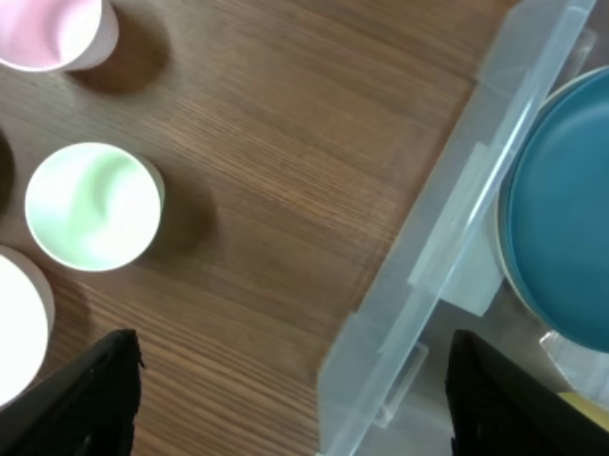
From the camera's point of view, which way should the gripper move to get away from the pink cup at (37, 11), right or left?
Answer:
right
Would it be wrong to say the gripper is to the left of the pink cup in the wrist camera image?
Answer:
yes
